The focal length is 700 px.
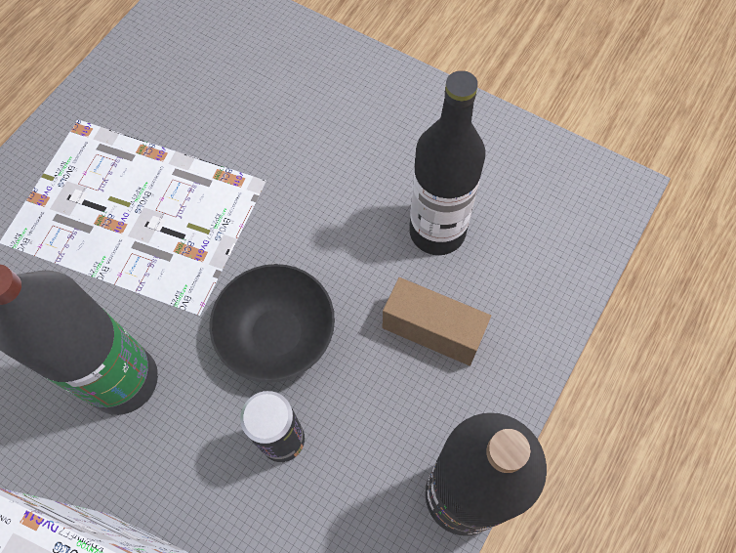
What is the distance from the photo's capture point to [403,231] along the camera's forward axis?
3.077 ft

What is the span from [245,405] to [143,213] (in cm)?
37.0

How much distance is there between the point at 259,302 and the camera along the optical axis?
0.89 meters

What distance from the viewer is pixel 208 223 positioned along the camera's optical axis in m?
0.95

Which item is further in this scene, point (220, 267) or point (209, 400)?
point (220, 267)

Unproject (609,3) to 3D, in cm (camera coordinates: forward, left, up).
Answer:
(208.4, -71.4, 80.7)

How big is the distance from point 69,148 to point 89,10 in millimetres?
1330

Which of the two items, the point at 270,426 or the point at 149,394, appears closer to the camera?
the point at 270,426

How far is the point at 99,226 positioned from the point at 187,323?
0.633 ft

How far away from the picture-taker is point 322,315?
0.87 m

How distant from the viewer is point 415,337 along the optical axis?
85.8 cm

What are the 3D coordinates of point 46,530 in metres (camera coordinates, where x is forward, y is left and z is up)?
(0.516, 0.236, -0.186)

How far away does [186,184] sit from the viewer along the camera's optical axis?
3.186 feet

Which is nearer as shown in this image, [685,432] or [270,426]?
[270,426]

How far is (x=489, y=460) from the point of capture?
528mm

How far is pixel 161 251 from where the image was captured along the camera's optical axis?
3.055ft

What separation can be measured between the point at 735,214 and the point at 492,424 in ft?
4.97
